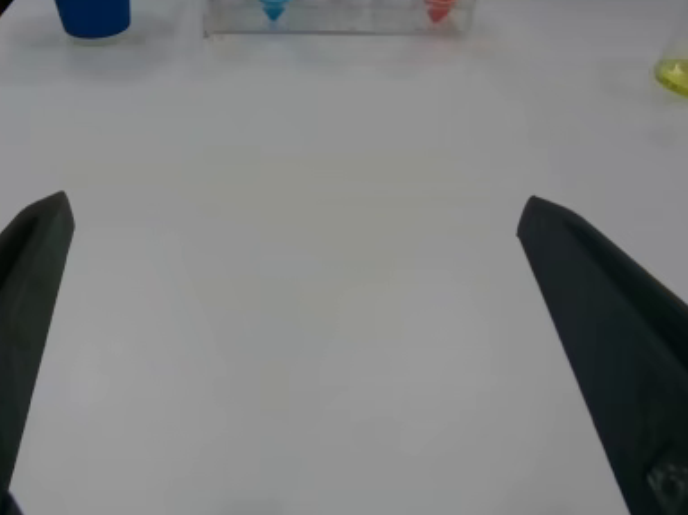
| camera-to-surface at (415, 463) distance (centimetres) | 24.6 |
| more distant of the surface at (652, 488) / the surface at (378, 271) | surface at (378, 271) |
| the surface at (678, 144) minus the surface at (685, 273) depth (centimetres) | 9.6 |
| the surface at (81, 219) z-depth (centimetres) | 31.9 |
| estimated 3D distance, the surface at (81, 219) to the surface at (678, 144) (centimetres) | 40.6 |
| the surface at (415, 463) / the surface at (378, 271) distance (centimetres) | 10.6 |
| depth of the surface at (318, 460) (centimetres) | 24.0 |
| distance the surface at (652, 488) to the surface at (318, 460) (centimetres) | 16.1 |
